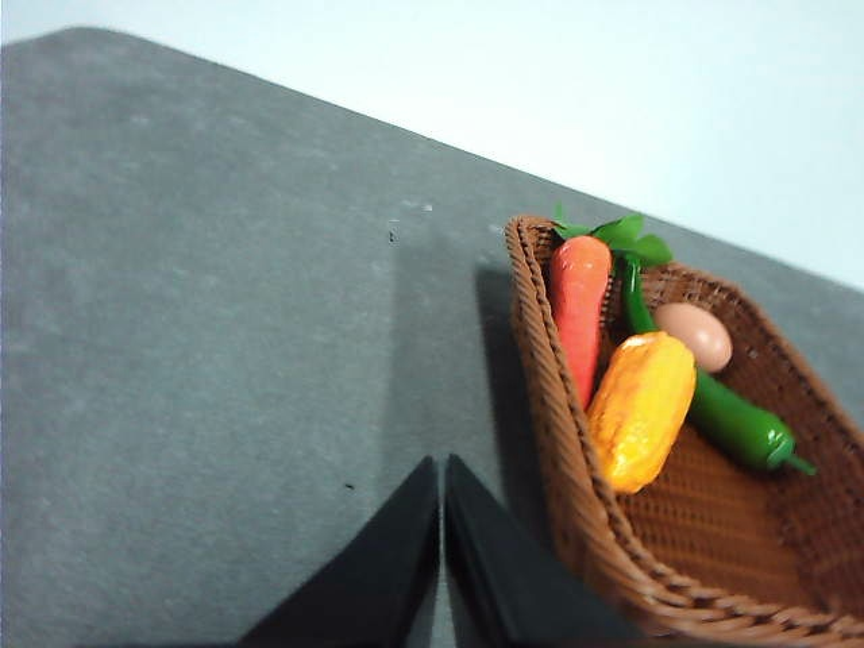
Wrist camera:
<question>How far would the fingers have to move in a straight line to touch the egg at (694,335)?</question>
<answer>338 mm</answer>
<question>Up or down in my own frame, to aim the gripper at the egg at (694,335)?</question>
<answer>down</answer>
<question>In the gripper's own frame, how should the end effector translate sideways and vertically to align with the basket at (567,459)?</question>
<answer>47 mm right and 60 mm down</answer>
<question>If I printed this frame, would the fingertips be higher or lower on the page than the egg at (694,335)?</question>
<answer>lower</answer>
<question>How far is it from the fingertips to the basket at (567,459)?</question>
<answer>123 mm</answer>
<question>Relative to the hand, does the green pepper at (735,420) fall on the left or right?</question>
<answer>right</answer>
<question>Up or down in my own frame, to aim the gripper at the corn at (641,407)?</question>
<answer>down</answer>
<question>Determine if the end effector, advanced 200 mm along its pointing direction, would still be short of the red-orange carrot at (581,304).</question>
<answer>yes</answer>
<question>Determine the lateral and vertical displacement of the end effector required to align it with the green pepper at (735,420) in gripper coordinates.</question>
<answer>167 mm right and 105 mm down</answer>
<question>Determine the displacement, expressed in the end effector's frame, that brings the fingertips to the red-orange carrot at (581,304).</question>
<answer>83 mm right, 47 mm down and 246 mm forward</answer>
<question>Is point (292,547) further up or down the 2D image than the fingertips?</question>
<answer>down</answer>
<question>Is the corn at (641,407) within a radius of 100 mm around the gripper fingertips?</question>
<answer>no</answer>
